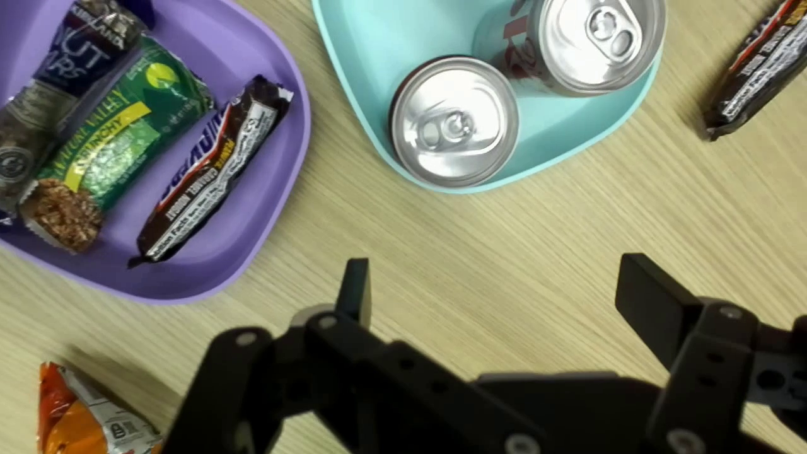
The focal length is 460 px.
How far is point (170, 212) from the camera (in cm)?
26.6
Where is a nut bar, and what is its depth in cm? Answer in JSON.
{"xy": [242, 125], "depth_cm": 25.9}
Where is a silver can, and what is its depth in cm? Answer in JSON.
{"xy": [452, 109], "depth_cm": 18.9}
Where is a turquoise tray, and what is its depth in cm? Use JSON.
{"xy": [385, 35], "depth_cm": 27.7}
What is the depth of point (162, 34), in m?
0.265
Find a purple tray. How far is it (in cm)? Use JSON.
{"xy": [228, 48], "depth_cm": 27.0}
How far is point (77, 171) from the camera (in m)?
0.256
